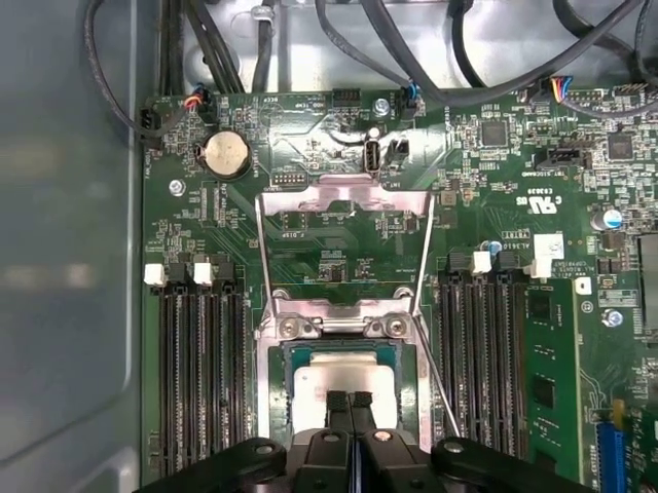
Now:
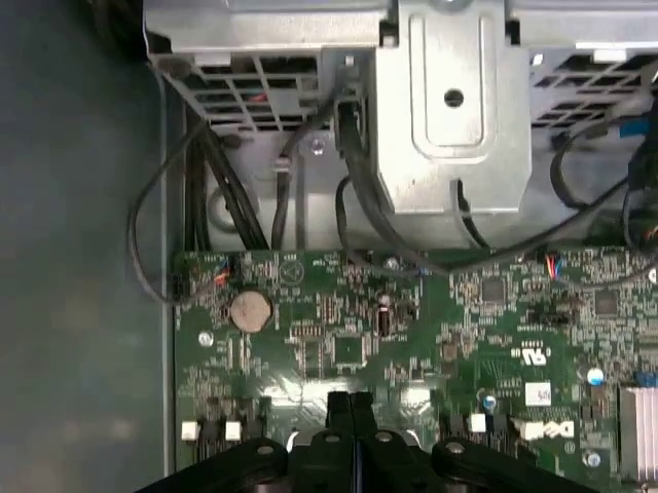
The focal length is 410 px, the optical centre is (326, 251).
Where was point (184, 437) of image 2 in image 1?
[148, 282]
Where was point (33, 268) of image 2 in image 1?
out of view
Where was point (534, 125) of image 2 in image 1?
out of view
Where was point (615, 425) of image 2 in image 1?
[637, 281]
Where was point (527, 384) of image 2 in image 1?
[537, 236]
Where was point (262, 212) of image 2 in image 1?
[242, 69]
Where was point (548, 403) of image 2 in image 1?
[560, 256]
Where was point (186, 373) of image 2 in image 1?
[155, 226]
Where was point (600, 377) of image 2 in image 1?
[619, 221]
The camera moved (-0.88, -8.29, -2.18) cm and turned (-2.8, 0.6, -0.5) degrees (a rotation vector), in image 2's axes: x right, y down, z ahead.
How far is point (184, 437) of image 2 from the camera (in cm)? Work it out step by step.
Same point in image 1: (148, 282)
Lens distortion: small
Without the rotation = (148, 282) rotated by (2.8, -0.6, 0.5) degrees = (143, 260)
Shift in y = 260 - 437 = -177 px
Pixels from centre = 260 - 251 = 9 px
Depth = (focal length × move down - pixels from centre × move ahead) / shift = (410 × (-8.29) - 9 × (-2.18)) / (-177) = (-3398.9 - (-19.62)) / (-177) = -3379.28 / (-177) = 19.1 cm
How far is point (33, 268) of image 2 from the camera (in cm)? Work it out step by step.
Same point in image 1: out of view, so can't triangulate
Depth ≈ 10.7 cm
